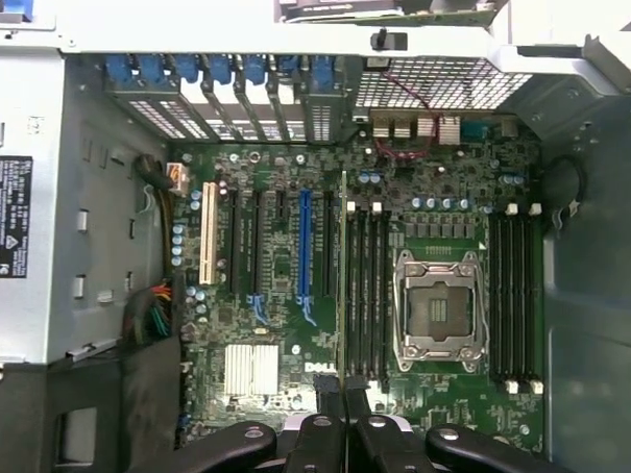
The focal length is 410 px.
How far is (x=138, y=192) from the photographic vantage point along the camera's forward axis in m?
0.31

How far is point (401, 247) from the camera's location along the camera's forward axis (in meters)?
0.35

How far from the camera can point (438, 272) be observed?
347 millimetres

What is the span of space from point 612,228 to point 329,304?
21.4 centimetres

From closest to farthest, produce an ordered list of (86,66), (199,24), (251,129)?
(199,24) < (86,66) < (251,129)

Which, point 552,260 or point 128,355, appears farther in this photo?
point 552,260

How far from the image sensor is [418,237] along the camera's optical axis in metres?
0.35

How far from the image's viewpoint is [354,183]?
35.9 cm

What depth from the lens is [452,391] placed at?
34.7 cm

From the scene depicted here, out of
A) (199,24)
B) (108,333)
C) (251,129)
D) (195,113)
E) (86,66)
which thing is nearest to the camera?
(199,24)

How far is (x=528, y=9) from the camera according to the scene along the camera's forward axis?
0.38 metres

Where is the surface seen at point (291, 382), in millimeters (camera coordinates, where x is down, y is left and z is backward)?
(125, 20, -349)

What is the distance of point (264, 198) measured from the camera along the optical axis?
35.6 cm

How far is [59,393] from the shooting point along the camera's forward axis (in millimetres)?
212

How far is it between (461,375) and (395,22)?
290mm

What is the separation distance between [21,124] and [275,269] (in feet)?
0.67

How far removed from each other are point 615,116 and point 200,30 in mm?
251

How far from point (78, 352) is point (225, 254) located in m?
0.14

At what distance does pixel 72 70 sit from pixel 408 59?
0.634 ft

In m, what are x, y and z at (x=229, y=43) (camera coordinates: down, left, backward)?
(-0.102, 0.045, -0.215)

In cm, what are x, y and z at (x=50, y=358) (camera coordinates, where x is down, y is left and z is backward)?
(6.4, 13.8, -21.4)

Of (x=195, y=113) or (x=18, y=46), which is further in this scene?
(x=195, y=113)
